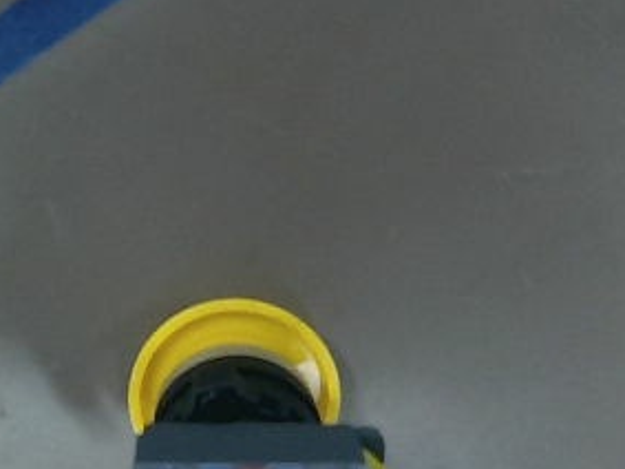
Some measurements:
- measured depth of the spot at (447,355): 21.0 cm
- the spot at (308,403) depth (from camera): 18.0 cm
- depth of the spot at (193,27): 18.3 cm
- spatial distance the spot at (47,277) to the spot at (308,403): 5.5 cm
